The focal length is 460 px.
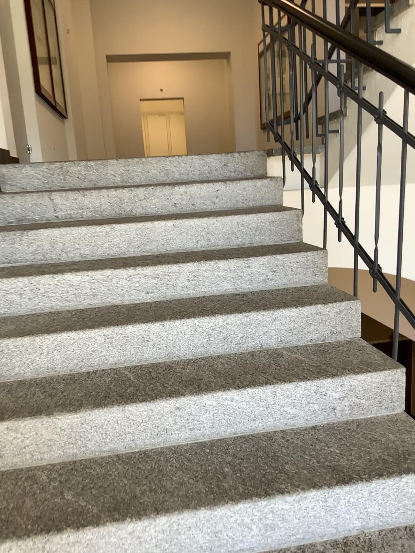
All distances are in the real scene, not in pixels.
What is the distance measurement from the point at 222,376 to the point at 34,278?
2.96ft

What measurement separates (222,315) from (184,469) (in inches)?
22.9

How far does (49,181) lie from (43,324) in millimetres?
1198

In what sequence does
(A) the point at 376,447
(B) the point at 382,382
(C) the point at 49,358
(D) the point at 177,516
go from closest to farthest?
(D) the point at 177,516
(A) the point at 376,447
(B) the point at 382,382
(C) the point at 49,358

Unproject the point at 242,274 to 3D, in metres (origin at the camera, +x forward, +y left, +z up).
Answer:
(2.00, -0.15, -0.02)

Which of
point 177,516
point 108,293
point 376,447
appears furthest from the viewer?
point 108,293

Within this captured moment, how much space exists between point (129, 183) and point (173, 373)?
1367mm

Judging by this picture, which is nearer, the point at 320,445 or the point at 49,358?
the point at 320,445

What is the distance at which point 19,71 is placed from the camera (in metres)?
3.35

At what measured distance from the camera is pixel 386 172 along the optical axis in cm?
231

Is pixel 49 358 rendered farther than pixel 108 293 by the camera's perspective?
No

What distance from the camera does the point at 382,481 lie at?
1.22m

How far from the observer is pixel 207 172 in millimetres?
2680

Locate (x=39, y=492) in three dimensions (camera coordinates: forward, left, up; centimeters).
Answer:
(124, 45, -60)

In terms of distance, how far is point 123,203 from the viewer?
2432mm

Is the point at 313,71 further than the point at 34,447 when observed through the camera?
Yes

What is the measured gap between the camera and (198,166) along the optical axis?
271cm

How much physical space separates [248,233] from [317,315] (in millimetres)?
647

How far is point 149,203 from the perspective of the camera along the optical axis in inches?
95.9

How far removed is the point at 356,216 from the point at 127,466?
4.48 feet

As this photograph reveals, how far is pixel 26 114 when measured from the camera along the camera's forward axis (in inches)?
138

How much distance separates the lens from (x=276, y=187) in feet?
8.28

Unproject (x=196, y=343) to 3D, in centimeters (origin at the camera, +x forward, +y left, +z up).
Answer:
(169, 4, -27)
